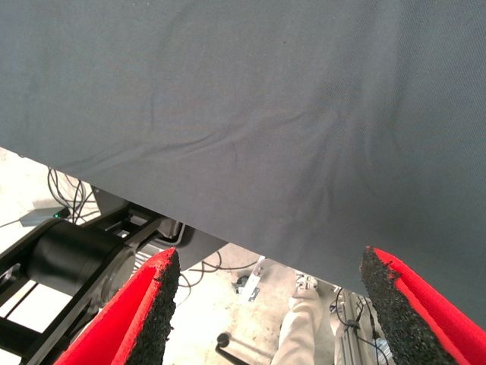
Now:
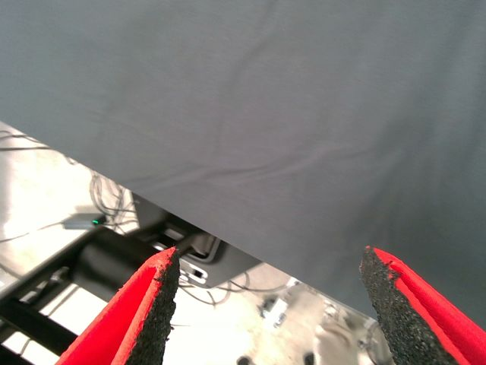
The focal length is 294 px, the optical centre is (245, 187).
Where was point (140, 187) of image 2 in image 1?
[79, 170]
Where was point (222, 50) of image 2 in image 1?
[145, 17]
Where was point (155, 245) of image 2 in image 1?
[120, 234]
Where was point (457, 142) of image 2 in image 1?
[384, 101]
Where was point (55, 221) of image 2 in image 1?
[11, 220]
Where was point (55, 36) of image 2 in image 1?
out of view
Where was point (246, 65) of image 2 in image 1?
[173, 33]
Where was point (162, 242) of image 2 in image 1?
[126, 230]
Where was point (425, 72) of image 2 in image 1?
[349, 31]
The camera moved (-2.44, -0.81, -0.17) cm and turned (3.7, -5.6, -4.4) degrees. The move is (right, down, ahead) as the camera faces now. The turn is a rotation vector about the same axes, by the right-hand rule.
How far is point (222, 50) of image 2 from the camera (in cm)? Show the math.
Match in image 1: (145, 17)
Lens distortion: small
Corrected for the turn = (145, 17) rotated by (-3.7, 5.6, 4.4) degrees = (191, 40)
Parallax in x = 191 - 222 = -31 px
Pixels from centre = 191 - 245 = -54 px
Depth = (focal length × move right - pixels from centre × move ahead) / parallax = (294 × (-2.44) - (-54) × (-0.17)) / (-31) = (-717.36 - 9.18) / (-31) = -726.54 / (-31) = 23.4 cm
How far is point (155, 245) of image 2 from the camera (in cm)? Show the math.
Match in image 1: (120, 234)
Lens distortion: small
Corrected for the turn = (120, 234) rotated by (-3.7, 5.6, 4.4) degrees = (148, 243)
Parallax in x = 148 - 155 = -7 px, too small to triangulate
Depth by eye ≈ 82.0 cm
